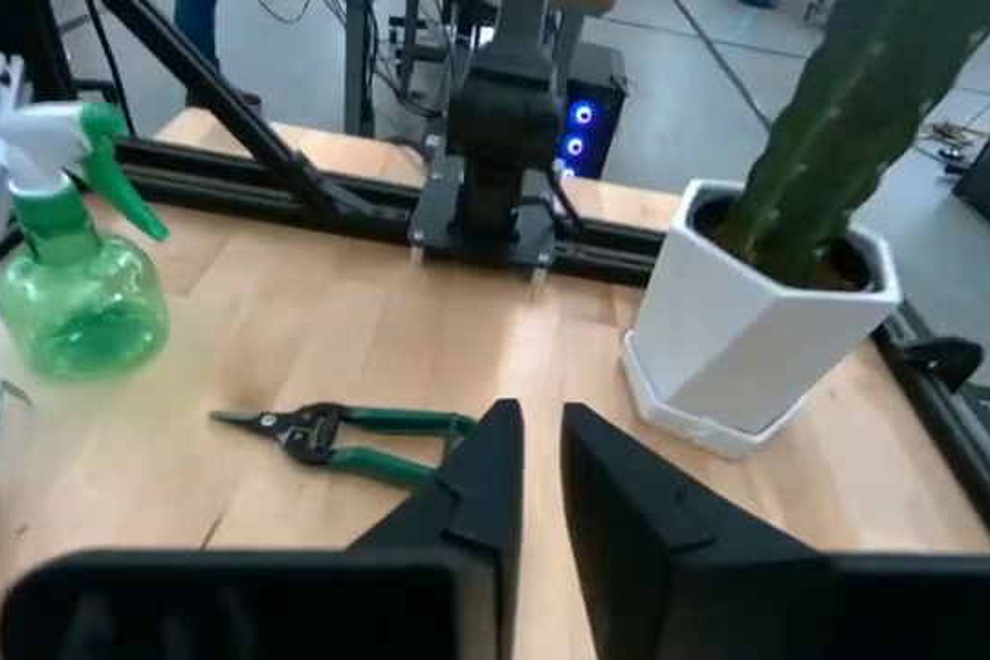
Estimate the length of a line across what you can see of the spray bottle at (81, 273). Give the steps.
Physical size ≈ 16.2 cm
Endpoints: (38, 103), (108, 375)
Size in pixels = √((108 - 38)² + (375 - 103)²) = 281 px
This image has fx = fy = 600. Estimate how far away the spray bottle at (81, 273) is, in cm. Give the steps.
Depth = focal length × physical size / size in pixels = 600 × 16.2 / 281 = 34.6 cm
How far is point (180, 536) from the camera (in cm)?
30.5
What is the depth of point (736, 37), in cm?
443.2
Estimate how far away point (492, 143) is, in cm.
44.8
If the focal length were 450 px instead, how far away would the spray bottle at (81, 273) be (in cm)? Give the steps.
Depth = focal length × physical size / size in pixels = 450 × 16.2 / 281 = 25.9 cm
